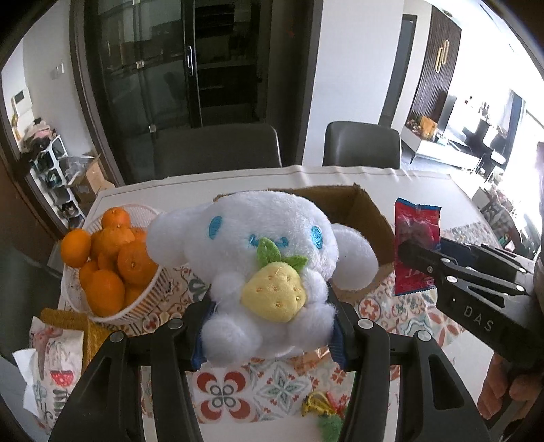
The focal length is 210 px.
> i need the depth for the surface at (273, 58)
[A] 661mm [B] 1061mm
B
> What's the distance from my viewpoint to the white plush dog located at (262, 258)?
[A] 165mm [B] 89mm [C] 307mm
B
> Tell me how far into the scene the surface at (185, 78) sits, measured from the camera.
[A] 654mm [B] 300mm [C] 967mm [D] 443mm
C
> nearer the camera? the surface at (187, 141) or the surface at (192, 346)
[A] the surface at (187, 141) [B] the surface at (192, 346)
B
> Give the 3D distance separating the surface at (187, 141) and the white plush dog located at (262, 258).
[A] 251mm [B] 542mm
B
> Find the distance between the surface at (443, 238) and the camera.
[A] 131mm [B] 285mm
A
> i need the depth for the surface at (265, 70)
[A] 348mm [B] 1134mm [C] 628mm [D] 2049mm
B
